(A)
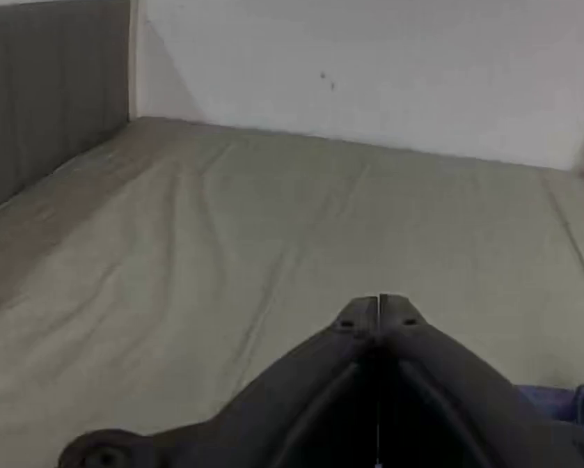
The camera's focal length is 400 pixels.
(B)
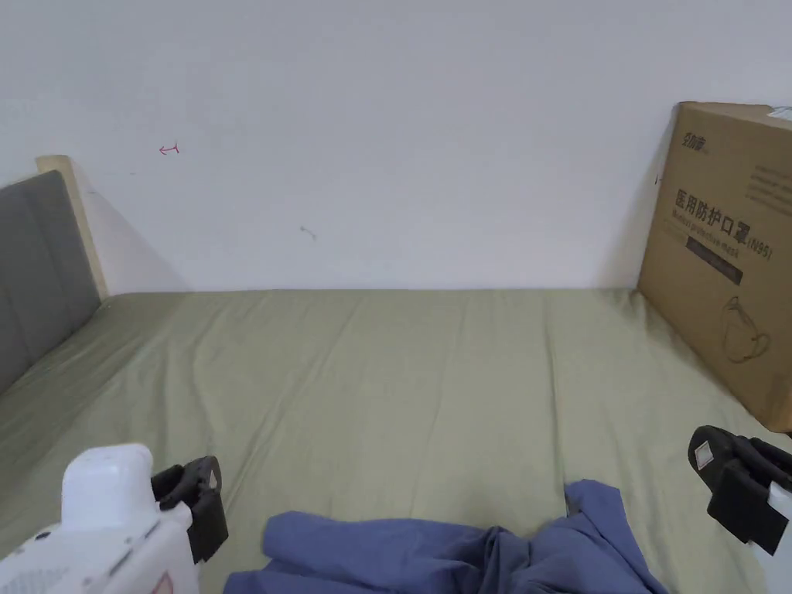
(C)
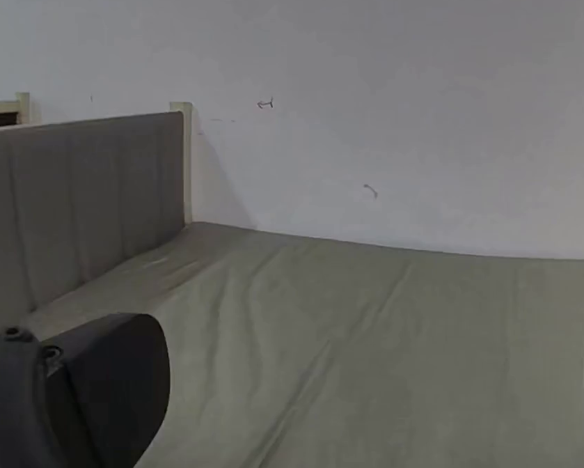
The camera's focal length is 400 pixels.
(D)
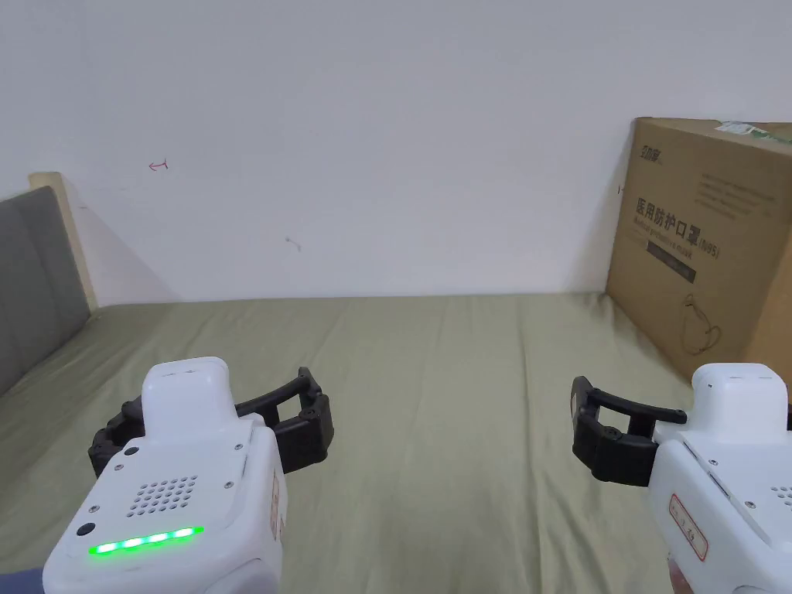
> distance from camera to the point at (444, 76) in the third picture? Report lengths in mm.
946 mm
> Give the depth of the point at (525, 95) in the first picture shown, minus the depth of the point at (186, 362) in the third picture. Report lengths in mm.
284 mm
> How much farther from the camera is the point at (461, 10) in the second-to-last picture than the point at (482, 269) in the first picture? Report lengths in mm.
257 mm
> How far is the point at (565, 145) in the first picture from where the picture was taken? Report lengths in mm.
997 mm
